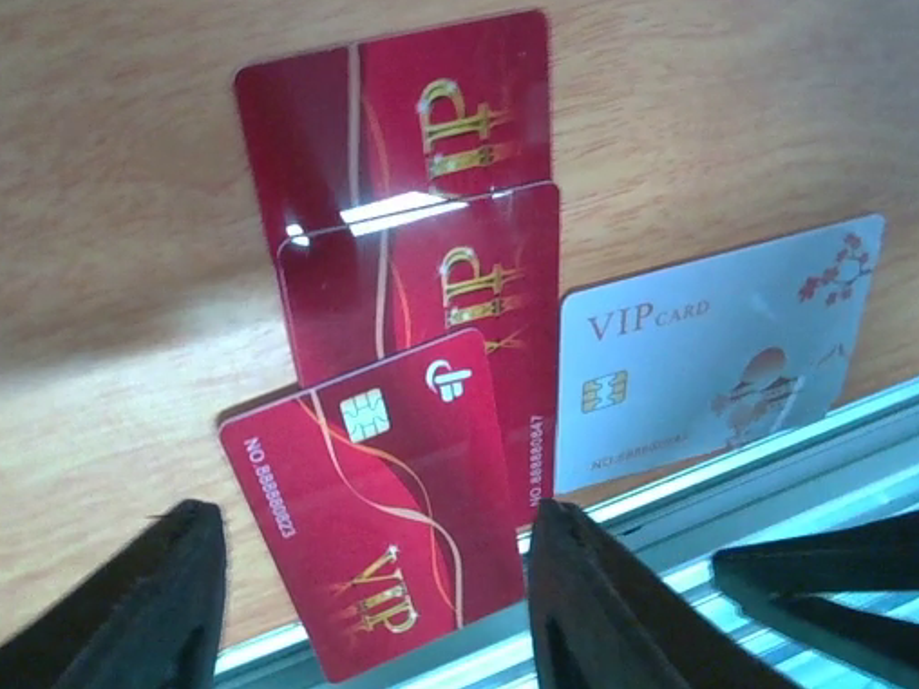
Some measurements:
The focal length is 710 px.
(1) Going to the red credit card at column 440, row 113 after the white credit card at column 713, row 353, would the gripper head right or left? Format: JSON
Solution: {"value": "left"}
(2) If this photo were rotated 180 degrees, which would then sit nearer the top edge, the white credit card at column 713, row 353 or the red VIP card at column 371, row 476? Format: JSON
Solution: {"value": "the red VIP card"}
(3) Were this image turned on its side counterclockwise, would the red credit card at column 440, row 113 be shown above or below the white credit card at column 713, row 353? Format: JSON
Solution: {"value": "below"}
